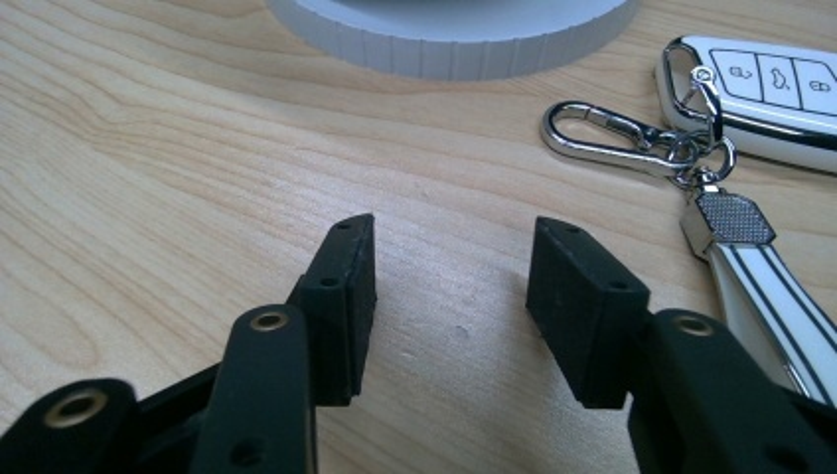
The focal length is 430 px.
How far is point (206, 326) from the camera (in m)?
0.106
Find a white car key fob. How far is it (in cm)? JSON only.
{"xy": [774, 79], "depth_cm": 12.8}
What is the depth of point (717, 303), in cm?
10.9
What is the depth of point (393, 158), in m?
0.132
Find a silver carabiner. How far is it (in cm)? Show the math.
Pixel: (664, 155)
Endpoints: (544, 119), (695, 165)
Size in pixels = √((695 - 544)² + (165 - 119)²) = 158 px
Real size ≈ 4.5 cm
Depth = focal length × real size / size in pixels = 430 × 4.5 / 158 = 12.2 cm
